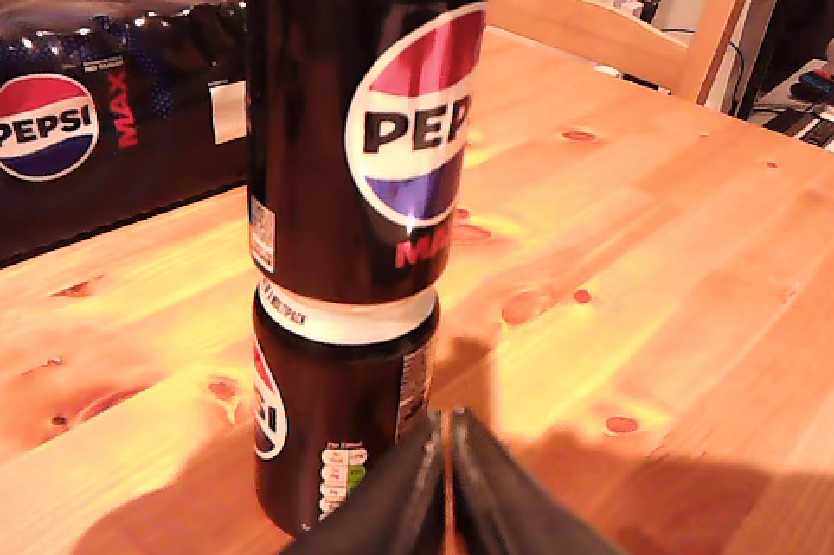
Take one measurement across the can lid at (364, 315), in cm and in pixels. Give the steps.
True size ≈ 5.1 cm
Edges: (266, 310), (425, 319)
Apparent size = √((425 − 266)² + (319 − 310)²) = 159 px
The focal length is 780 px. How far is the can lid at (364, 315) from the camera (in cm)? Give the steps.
Depth = focal length × true size ÷ apparent size = 780 × 5.1 ÷ 159 = 25.0 cm
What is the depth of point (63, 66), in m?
0.408
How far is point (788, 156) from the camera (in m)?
0.656
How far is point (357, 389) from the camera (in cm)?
25.2
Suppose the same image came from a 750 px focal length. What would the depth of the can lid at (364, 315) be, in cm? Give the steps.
Depth = focal length × true size ÷ apparent size = 750 × 5.1 ÷ 159 = 24.1 cm
